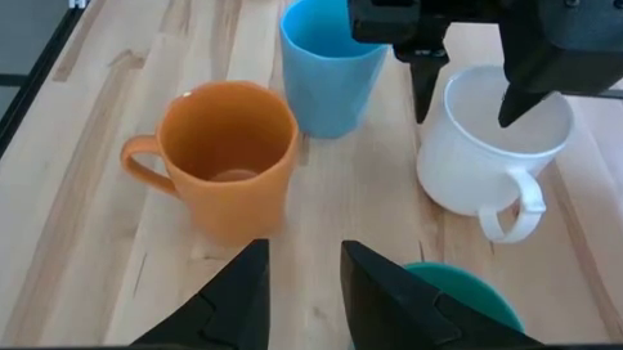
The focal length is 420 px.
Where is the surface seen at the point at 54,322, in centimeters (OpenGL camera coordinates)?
(-17.8, -10.2, -27.0)

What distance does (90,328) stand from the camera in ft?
0.884

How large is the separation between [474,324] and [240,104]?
0.789 ft

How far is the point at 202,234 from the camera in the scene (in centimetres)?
31.7

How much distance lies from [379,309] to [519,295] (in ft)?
0.890

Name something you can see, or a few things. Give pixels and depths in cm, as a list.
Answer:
- white mug (493,149): 26.0 cm
- light blue mug (332,59): 30.3 cm
- dark teal-green cup (469,290): 20.8 cm
- orange mug (228,155): 31.6 cm

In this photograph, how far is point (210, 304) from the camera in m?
0.066

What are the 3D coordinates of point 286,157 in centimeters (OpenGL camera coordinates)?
(-1.6, 1.0, -24.7)

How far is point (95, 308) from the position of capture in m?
0.278

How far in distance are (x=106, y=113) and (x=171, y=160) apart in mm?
175

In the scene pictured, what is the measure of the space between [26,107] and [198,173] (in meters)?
0.214

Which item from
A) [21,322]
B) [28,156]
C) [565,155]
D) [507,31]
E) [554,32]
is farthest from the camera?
[565,155]

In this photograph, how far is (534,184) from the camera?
10.37 inches

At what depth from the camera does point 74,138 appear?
36.3 cm

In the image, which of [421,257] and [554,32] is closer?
[554,32]

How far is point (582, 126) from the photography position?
41.3cm

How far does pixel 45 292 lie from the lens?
0.281 meters

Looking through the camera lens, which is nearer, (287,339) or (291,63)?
(287,339)
